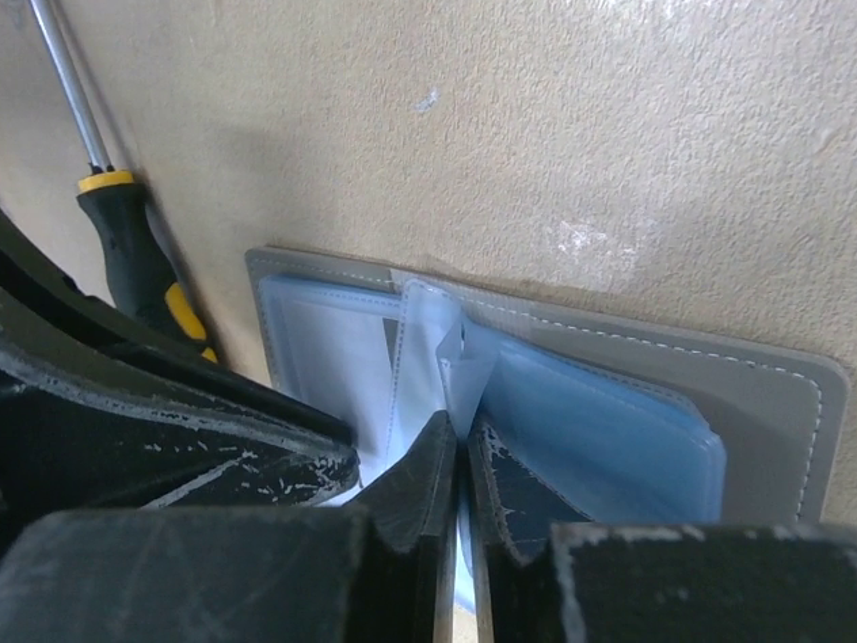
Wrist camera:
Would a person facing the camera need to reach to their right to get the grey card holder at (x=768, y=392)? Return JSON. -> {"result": "no"}
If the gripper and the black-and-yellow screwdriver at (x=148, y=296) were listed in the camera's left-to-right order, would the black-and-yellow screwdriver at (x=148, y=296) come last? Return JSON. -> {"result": "no"}
